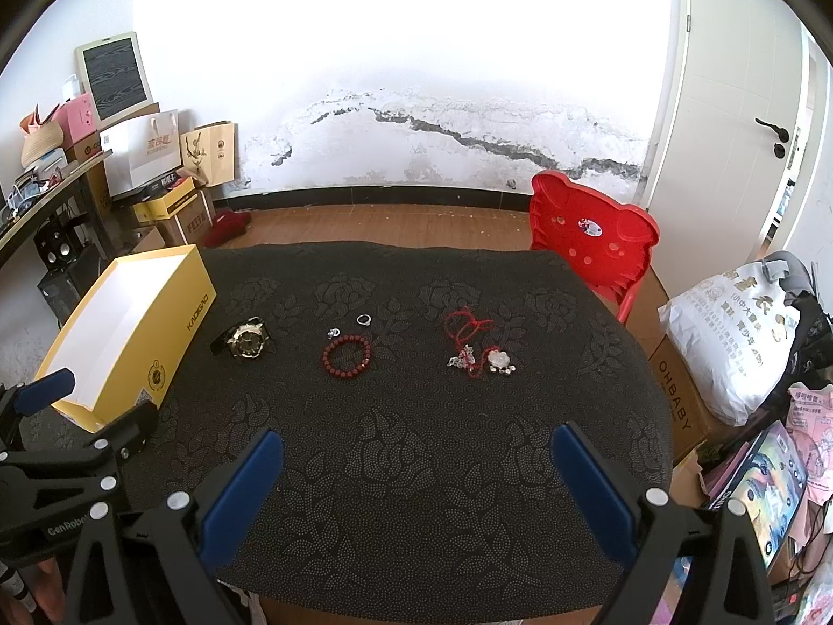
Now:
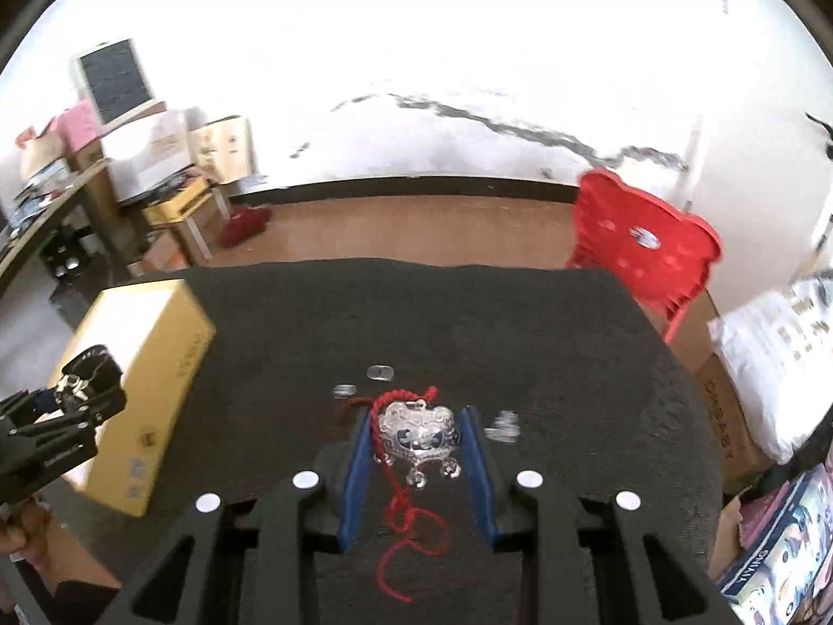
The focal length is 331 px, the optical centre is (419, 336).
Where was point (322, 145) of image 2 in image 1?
[303, 154]
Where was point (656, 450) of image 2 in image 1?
[598, 382]
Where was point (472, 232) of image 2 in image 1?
[440, 237]
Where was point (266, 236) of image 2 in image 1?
[247, 238]
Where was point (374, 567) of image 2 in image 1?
[359, 469]
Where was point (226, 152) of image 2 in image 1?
[213, 156]
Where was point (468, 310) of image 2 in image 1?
[434, 277]
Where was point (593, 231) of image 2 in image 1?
[546, 227]
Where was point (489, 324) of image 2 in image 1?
[452, 287]
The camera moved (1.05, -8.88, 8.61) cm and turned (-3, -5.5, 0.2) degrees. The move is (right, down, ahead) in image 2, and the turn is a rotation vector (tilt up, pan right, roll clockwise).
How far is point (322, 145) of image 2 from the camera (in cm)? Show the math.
In image 1: (303, 154)
Lens distortion: too large to triangulate
Depth by eye ≈ 138.8 cm
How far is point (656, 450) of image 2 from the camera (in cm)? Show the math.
In image 1: (598, 382)
Lens distortion: too large to triangulate
Depth by eye ≈ 28.9 cm
